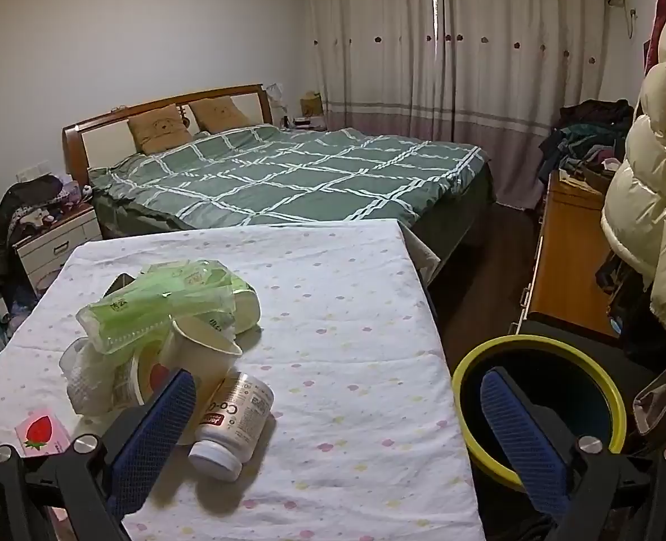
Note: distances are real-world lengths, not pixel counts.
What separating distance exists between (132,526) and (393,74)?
11.306 feet

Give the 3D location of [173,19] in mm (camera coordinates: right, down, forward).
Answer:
(-1306, -2039, 2043)

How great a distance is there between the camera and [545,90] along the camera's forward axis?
2.162m

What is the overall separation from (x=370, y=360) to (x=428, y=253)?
0.344m

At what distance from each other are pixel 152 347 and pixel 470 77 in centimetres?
314.1

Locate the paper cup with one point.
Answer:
[200,352]

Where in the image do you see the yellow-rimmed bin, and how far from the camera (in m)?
(582, 394), 0.359 m

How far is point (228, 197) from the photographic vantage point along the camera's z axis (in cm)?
139.6

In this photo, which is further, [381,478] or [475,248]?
[475,248]

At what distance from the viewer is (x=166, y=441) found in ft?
0.291

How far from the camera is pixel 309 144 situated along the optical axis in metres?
2.194

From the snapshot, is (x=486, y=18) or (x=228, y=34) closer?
(x=486, y=18)

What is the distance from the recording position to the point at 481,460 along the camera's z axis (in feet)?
0.902

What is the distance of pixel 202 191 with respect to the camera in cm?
148.1

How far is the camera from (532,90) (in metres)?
2.229

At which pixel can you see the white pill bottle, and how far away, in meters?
(233, 422), 0.231 meters

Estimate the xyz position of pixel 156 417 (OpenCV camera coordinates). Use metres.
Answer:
(-0.053, 0.043, 0.086)

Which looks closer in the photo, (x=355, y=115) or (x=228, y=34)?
(x=228, y=34)

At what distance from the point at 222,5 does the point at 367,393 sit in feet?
11.044

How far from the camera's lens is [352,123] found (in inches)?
129.70
